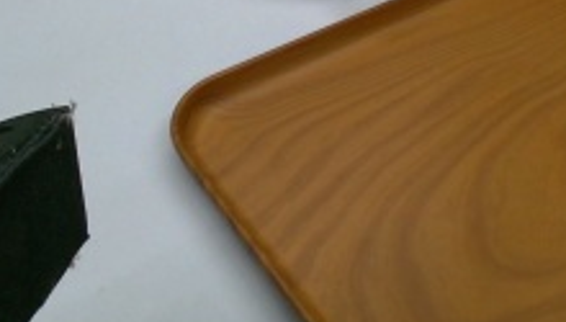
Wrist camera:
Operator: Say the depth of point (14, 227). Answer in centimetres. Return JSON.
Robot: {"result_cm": 7.7}
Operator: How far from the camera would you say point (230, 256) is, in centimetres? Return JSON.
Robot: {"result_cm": 20.9}
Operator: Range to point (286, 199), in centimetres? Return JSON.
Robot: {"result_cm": 21.9}
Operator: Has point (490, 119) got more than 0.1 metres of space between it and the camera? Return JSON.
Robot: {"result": true}
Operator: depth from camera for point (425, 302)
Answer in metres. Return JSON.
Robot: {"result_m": 0.190}
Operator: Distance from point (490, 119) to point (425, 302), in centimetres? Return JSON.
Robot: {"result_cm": 9.6}
